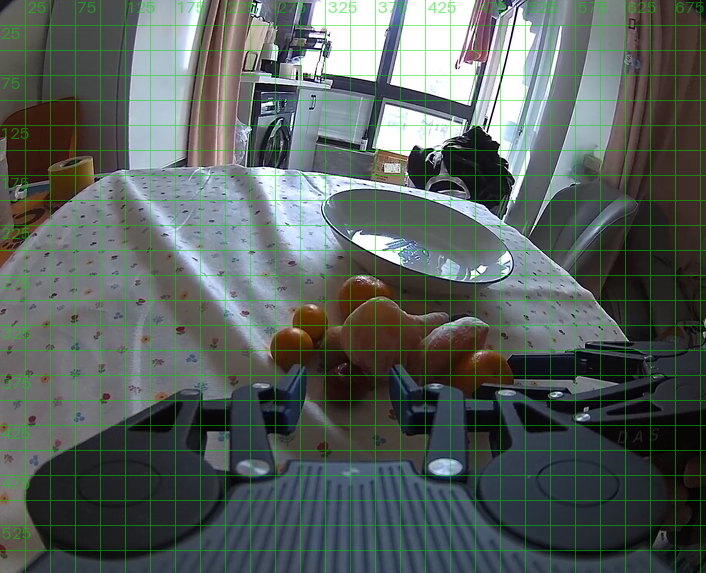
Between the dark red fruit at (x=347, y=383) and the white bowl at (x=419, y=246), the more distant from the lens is the white bowl.
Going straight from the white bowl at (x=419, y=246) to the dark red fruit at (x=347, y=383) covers 9.0 inches.
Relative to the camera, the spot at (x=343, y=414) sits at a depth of 6.9 inches.
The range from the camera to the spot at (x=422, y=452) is 6.5 inches.
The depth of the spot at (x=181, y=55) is 30.2 inches.
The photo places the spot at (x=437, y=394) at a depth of 3.8 inches.
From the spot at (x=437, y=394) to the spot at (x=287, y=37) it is 119.4 inches.
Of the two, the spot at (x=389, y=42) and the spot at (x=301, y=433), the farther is the spot at (x=389, y=42).
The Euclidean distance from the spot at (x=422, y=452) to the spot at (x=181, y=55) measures 48.3 inches.
